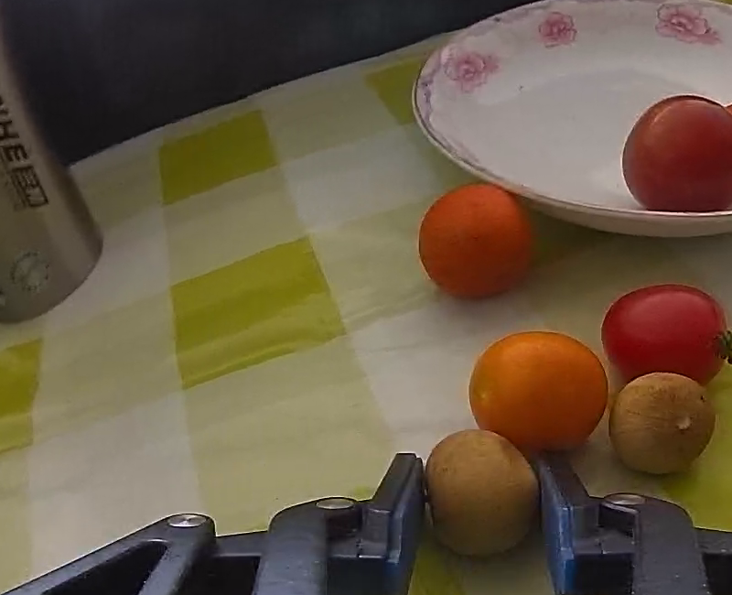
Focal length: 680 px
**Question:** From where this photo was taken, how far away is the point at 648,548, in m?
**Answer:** 0.085 m from the camera.

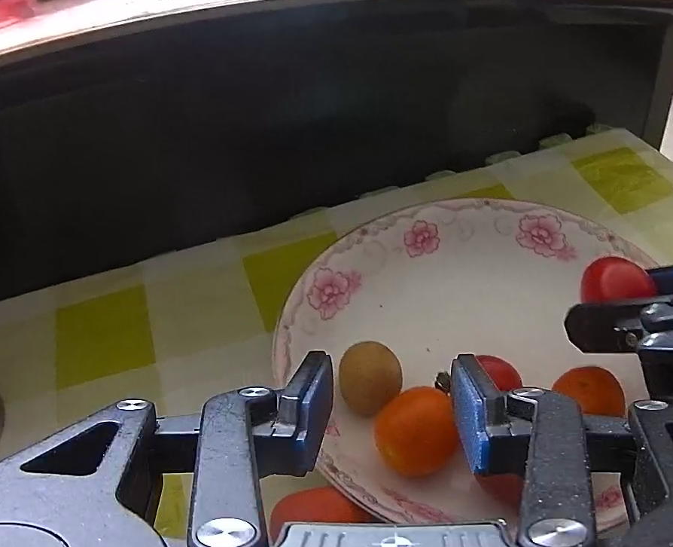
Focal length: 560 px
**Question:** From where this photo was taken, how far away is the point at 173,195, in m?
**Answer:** 0.298 m from the camera.

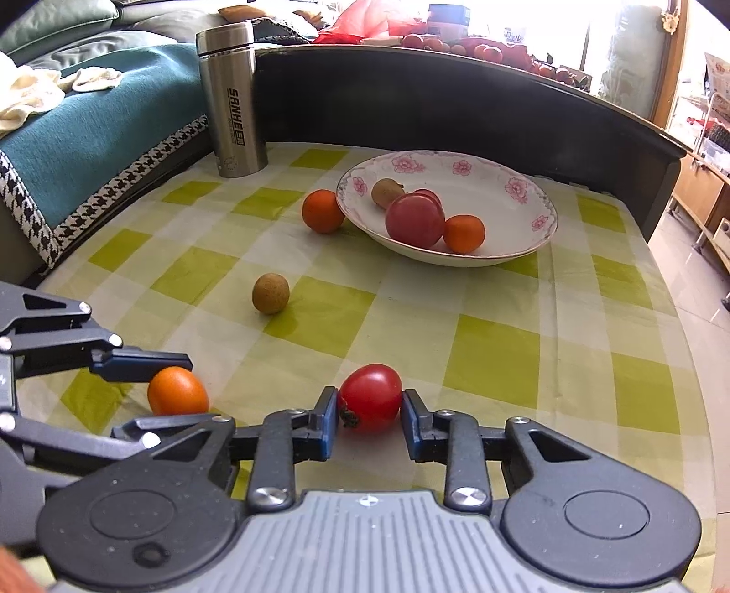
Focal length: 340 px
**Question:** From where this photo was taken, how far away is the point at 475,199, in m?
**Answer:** 0.297 m from the camera.

